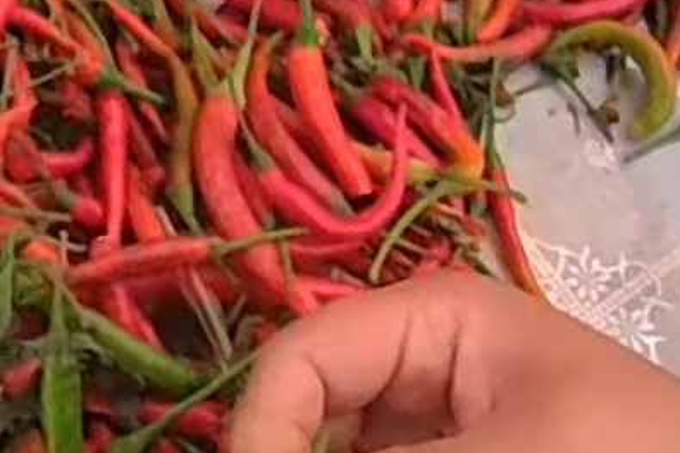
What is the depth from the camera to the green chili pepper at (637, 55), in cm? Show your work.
Opposite edges: (567, 28), (667, 126)
Actual span across the line of sight: about 4.9 cm
Span in the image = sqrt((667 - 567)^2 + (126 - 28)^2) = 140 px
Focal length: about 1100 px
Distance from the camera = focal length * actual span / span in the image = 1100 * 4.9 / 140 = 38.5 cm
